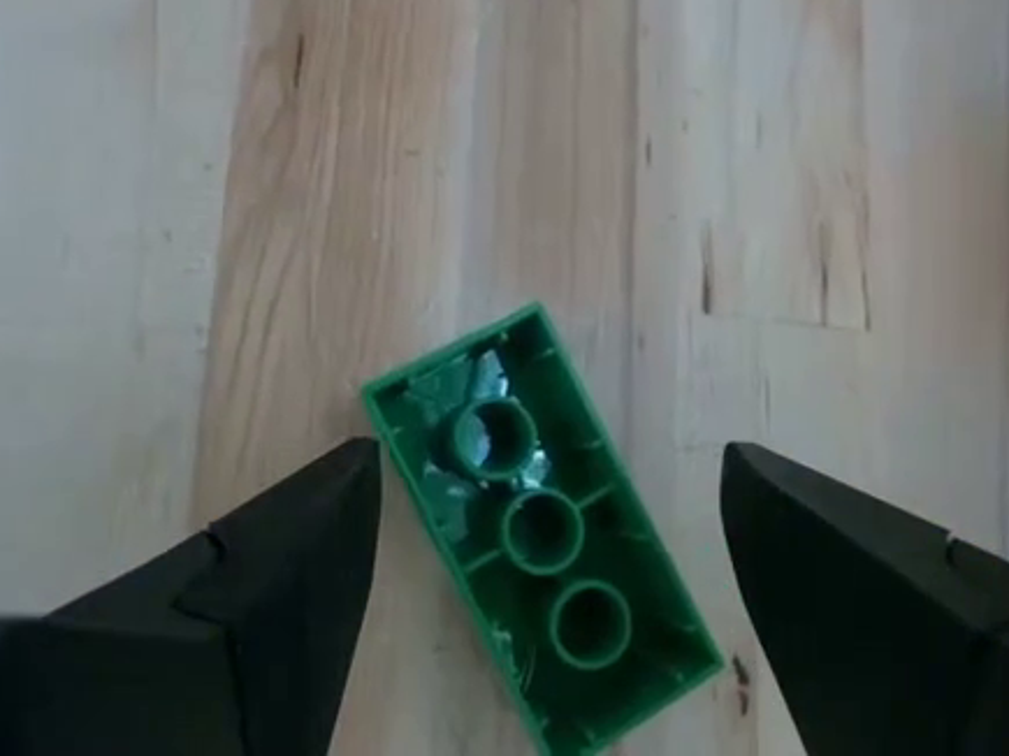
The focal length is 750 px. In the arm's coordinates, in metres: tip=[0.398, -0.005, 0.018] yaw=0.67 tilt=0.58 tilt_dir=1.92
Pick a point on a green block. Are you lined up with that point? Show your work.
Green block: at (599, 641)
Where the gripper would land: (532, 471)
Error right in the image ≈ 0.010 m
Error up in the image ≈ -0.026 m
Image right, in the arm's axes = (cos(yaw), sin(yaw)) = (cos(0.67), sin(0.67)) = (0.784, 0.621)
Image up, in the arm's axes = (-sin(yaw), cos(yaw)) = (-0.621, 0.784)
Move = error right × image right + error up × image up = 0.010 × (0.784, 0.621) + (-0.026) × (-0.621, 0.784) = (0.024, -0.014) m
Target = tip + move = (0.398, -0.005) + (0.024, -0.014) = (0.422, -0.019) m
Length of the move = √(0.024² + (-0.014)²) = 0.028 m
Lined up (within 0.02 m)? 0.028 ≥ 0.02, so no
